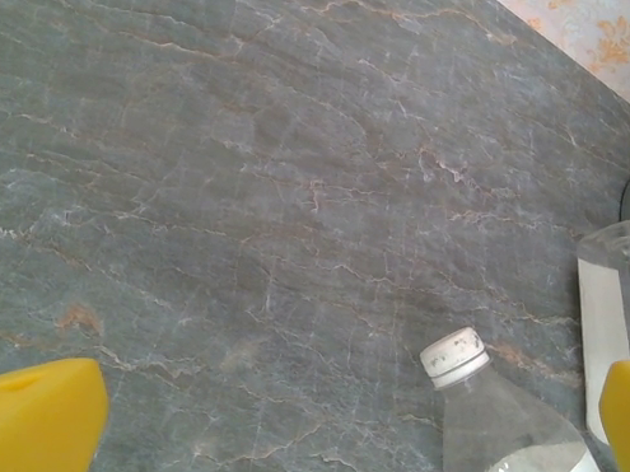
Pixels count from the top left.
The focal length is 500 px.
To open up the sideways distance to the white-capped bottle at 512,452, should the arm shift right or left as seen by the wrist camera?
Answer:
left
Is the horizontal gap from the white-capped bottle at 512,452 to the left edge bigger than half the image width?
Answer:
yes
